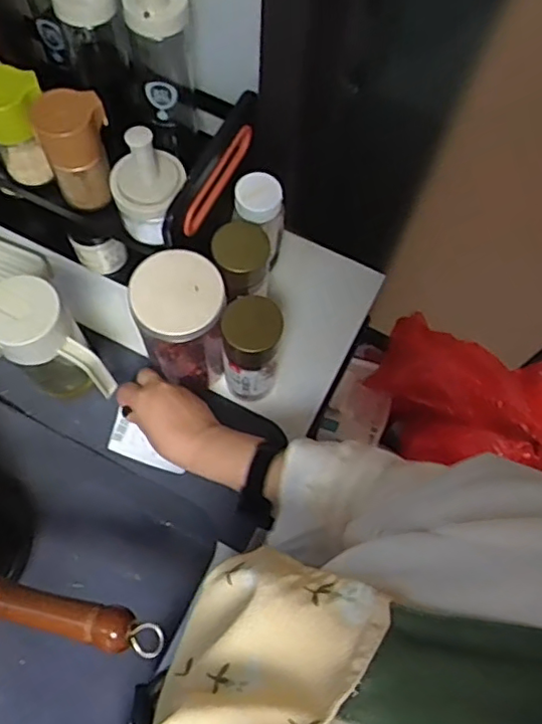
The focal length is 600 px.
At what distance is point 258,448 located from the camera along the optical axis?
0.562m

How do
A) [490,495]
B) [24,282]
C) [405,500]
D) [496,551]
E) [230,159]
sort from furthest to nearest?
[230,159], [24,282], [405,500], [490,495], [496,551]

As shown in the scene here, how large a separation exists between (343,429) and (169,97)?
0.527m

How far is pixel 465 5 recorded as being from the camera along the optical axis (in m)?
0.837

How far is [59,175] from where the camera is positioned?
0.633m

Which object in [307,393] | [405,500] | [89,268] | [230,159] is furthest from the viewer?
[307,393]

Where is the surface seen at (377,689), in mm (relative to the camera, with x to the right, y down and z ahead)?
(46, 141, 260)

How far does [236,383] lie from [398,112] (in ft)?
2.224

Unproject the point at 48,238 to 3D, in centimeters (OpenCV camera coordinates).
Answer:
(-30.9, -17.1, 83.8)

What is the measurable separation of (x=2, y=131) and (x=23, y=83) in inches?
1.98

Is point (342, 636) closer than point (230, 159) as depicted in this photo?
Yes

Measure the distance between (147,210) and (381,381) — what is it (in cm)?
50.3

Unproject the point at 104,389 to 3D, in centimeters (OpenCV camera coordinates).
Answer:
(-18.8, 3.1, 67.9)

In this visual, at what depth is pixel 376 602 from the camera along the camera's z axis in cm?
29.1

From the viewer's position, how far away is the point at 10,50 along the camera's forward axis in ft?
2.409

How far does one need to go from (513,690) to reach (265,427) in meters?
0.541

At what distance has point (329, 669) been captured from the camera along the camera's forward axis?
0.943 ft

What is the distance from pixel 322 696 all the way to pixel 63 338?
17.93 inches

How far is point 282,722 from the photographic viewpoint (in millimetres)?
273

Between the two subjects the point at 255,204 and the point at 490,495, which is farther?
the point at 255,204

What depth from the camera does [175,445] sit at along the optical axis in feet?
1.994

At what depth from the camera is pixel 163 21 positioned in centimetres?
57.2
